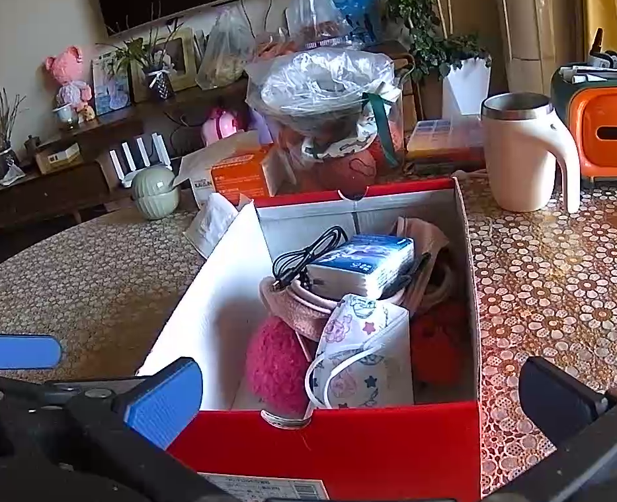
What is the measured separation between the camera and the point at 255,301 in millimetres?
453

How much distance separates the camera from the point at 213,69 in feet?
5.843

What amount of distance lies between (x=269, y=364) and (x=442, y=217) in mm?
215

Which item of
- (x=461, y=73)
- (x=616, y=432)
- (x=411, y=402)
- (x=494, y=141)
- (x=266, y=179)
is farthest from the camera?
(x=461, y=73)

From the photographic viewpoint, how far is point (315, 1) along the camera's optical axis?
67.11 inches

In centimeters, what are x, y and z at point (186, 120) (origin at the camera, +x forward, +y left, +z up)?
(182.5, 48.4, 50.1)

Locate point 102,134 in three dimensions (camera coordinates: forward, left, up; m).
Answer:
(1.837, 0.849, 0.461)

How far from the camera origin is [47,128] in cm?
206.4

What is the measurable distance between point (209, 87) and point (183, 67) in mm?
198

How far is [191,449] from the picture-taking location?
0.841 ft

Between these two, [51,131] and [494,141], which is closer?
[494,141]

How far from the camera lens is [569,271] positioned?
414mm

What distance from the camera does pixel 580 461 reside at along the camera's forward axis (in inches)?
2.35

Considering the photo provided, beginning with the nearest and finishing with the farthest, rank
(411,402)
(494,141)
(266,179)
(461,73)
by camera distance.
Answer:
(411,402)
(494,141)
(266,179)
(461,73)

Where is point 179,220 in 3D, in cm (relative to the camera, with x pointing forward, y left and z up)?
(76.3, 20.6, 4.7)

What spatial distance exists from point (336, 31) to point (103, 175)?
3.527 ft

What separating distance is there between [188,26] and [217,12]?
135mm

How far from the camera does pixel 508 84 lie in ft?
5.345

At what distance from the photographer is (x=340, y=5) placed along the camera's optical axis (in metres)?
1.775

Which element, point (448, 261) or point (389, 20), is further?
point (389, 20)

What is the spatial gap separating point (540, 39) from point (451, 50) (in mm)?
336

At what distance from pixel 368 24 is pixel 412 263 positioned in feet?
5.679

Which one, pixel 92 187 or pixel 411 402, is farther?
pixel 92 187
